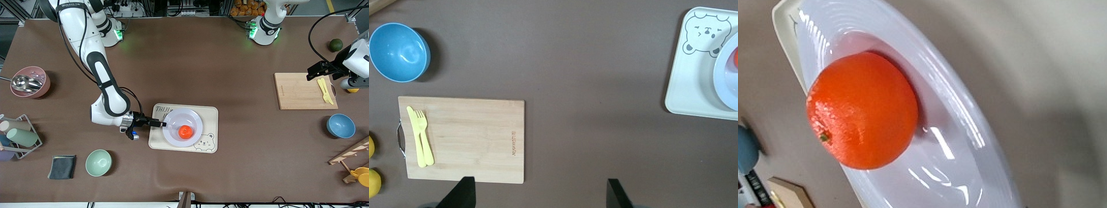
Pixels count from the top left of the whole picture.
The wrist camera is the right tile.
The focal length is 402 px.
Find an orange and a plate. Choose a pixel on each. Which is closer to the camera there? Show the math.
Orange: pixel (860, 111), depth: about 22.6 cm
Plate: pixel (956, 183), depth: about 28.1 cm
Compare the depths: 22.6 < 28.1
Closer: orange
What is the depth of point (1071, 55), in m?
0.16
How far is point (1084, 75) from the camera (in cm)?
16.3
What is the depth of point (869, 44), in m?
0.25
